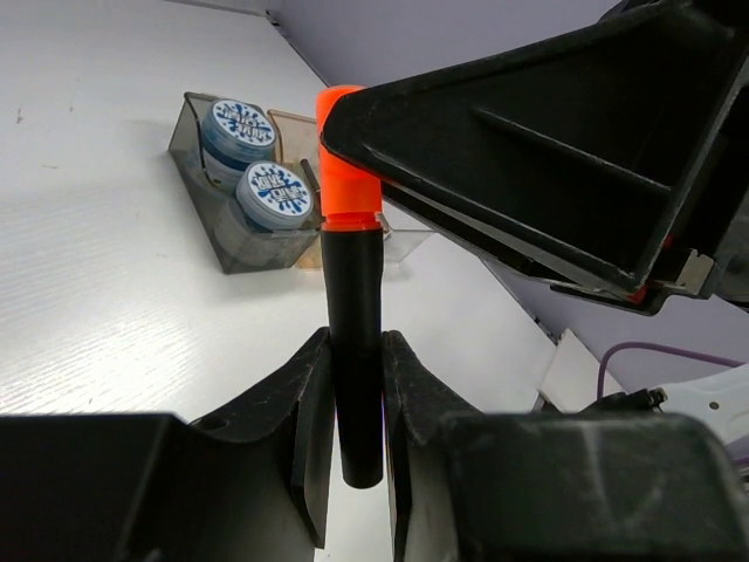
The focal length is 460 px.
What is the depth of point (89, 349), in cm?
29.6
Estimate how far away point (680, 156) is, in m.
0.10
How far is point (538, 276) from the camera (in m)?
0.15
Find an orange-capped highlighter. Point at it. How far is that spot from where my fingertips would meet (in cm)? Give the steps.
Where the fingertips would meet: pixel (359, 337), depth ≈ 14.9 cm
Orange-capped highlighter: pixel (349, 190), depth ≈ 11.3 cm
Forward = object depth - fingertip depth = 11.3 - 14.9 = -3.6 cm
Right of the fingertips ≈ -0.1 cm
Down from the fingertips ≈ -4.0 cm
Total distance = √(forward² + right² + down²) = √((-3.6)² + (-0.1)² + (-4.0)²) = 5.4 cm
